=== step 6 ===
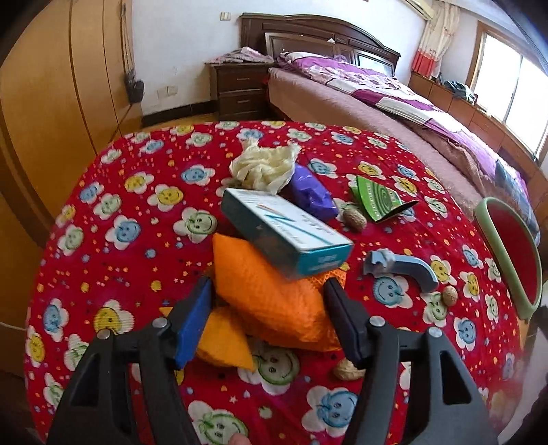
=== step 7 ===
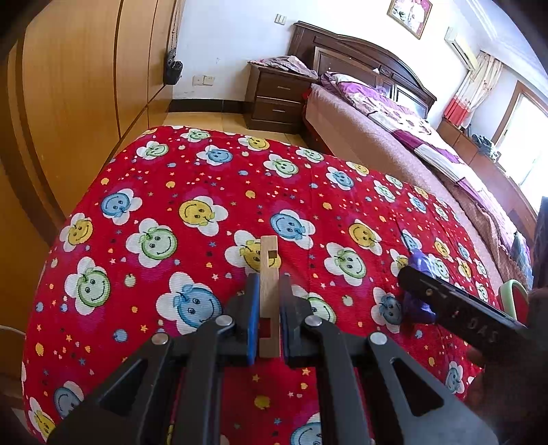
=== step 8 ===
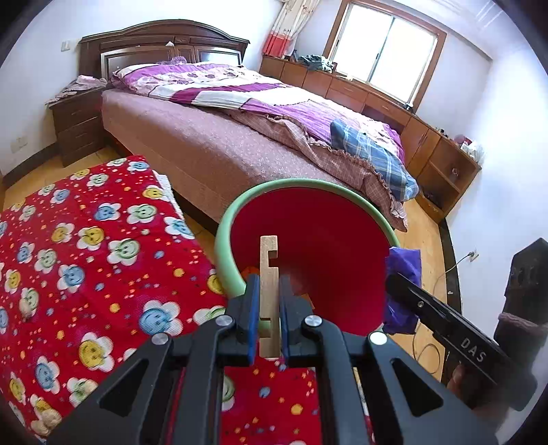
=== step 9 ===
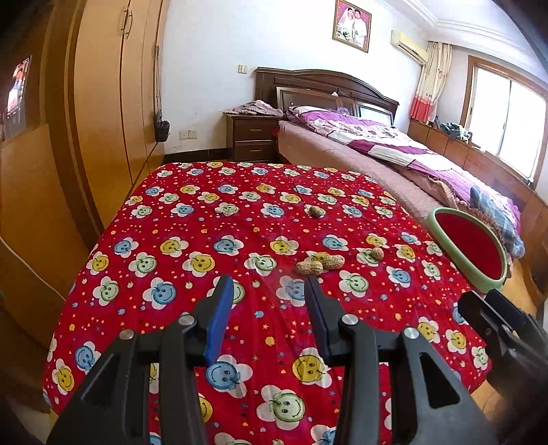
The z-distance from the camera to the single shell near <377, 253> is 25.8 centimeters.
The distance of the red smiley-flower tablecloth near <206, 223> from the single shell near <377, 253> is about 24.5 centimeters.
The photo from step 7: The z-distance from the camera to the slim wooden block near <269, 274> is 12.0 centimeters.
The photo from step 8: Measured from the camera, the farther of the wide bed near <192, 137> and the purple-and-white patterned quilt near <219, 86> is the purple-and-white patterned quilt.
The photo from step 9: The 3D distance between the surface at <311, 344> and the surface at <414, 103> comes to 373.4 centimeters.
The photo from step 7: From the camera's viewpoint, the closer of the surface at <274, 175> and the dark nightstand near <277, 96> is the surface at <274, 175>.
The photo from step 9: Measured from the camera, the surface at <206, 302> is 8.8 centimeters away.
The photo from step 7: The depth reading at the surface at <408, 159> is 75.8 centimeters.
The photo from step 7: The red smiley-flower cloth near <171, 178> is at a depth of 17.5 centimeters.
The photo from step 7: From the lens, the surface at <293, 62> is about 122.5 centimeters away.
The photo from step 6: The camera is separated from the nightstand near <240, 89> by 133.7 centimeters.
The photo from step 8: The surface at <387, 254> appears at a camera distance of 27.0 centimeters.
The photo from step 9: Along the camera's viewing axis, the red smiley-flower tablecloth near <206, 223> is 29.5 centimeters out.
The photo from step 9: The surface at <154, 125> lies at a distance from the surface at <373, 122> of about 215.4 centimeters.
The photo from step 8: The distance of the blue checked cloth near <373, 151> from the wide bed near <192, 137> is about 60.9 centimeters.
